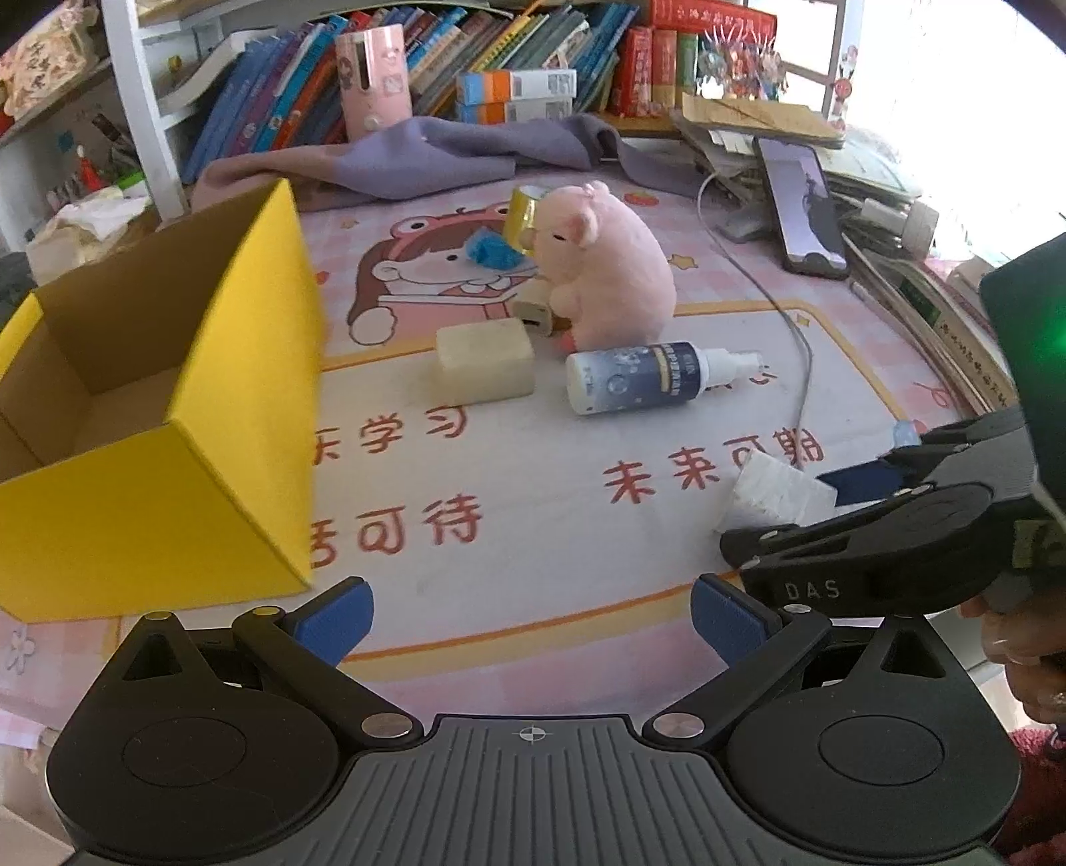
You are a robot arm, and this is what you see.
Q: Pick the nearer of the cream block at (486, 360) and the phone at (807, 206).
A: The cream block.
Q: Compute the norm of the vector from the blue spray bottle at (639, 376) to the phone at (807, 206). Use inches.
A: 12.3 in.
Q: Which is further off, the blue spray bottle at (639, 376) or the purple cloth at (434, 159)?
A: The purple cloth.
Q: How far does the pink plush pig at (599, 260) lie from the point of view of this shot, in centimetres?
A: 24.8 cm.
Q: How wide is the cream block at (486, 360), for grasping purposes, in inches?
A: 2.1 in.
